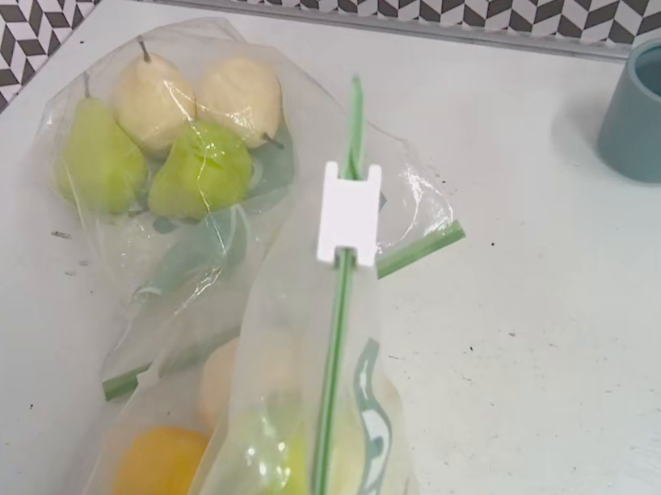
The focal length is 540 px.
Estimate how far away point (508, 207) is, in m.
0.41
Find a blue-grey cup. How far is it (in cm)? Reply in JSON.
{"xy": [646, 136], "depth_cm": 38.0}
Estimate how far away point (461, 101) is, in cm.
48.5
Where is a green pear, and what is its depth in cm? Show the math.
Location: (204, 176)
Edge pixels: (183, 218), (228, 129)
Size in the image = √((228 - 183)² + (218 - 129)²) = 100 px
True size ≈ 7.1 cm
Distance = focal length × true size / size in the image = 540 × 7.1 / 100 = 38.3 cm
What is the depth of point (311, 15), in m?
0.61
